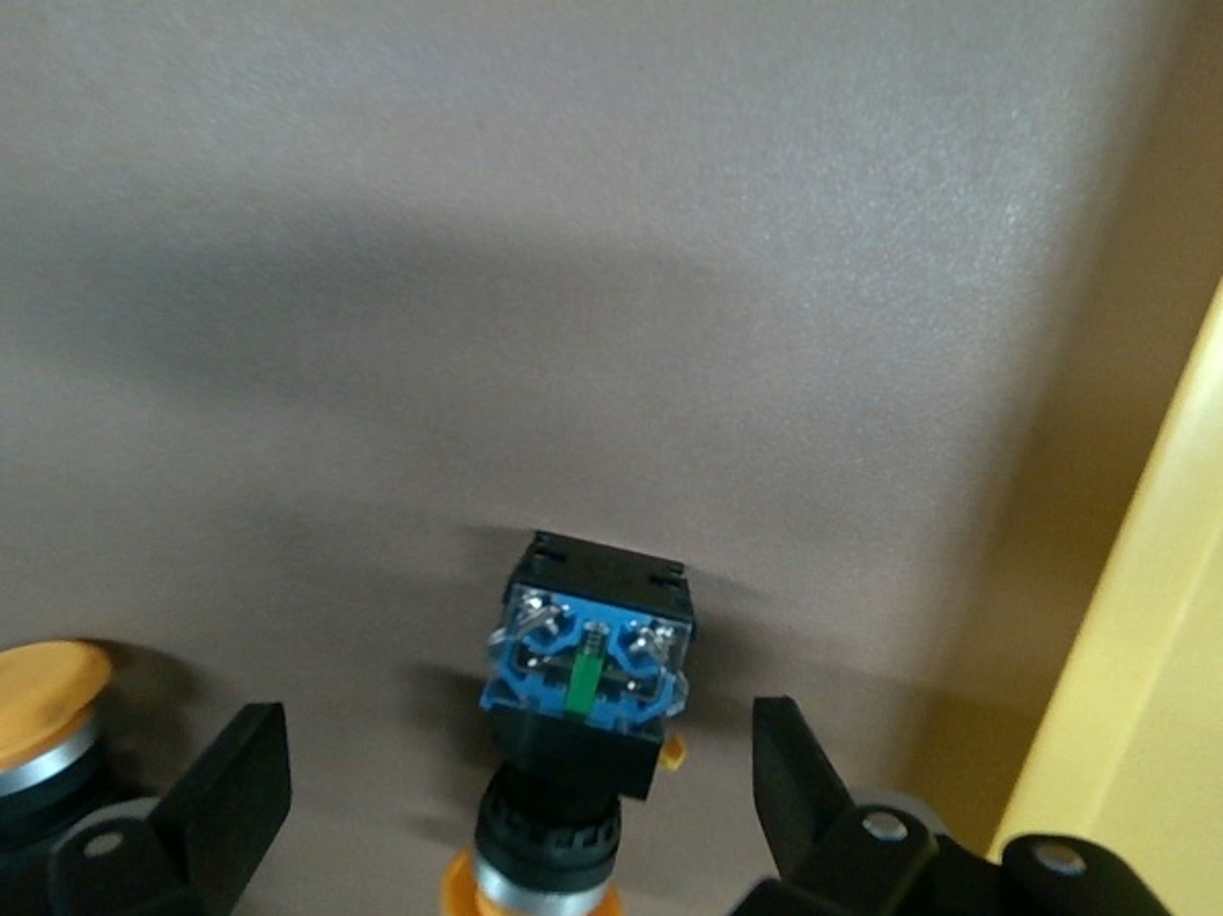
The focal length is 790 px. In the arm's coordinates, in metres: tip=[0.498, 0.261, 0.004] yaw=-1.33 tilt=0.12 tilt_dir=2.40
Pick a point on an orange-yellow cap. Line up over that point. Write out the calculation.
Orange-yellow cap: pixel (17, 702)
Going straight down, the gripper lands at: (521, 716)
Offset right in the picture ≈ -0.103 m
Offset up in the picture ≈ 0.006 m
Picture right, in the arm's axes = (cos(yaw), sin(yaw)) = (cos(-1.33), sin(-1.33)) = (0.238, -0.971)
Picture up, in the arm's axes = (-sin(yaw), cos(yaw)) = (0.971, 0.238)
Move = offset right × picture right + offset up × picture up = -0.103 × (0.238, -0.971) + 0.006 × (0.971, 0.238) = (-0.019, 0.101) m
New position = tip + move = (0.498, 0.261) + (-0.019, 0.101) = (0.479, 0.362) m
Distance to move = √((-0.019)² + 0.101²) = 0.103 m
Lined up already (within 0.02 m)? 0.103 ≥ 0.02, so no
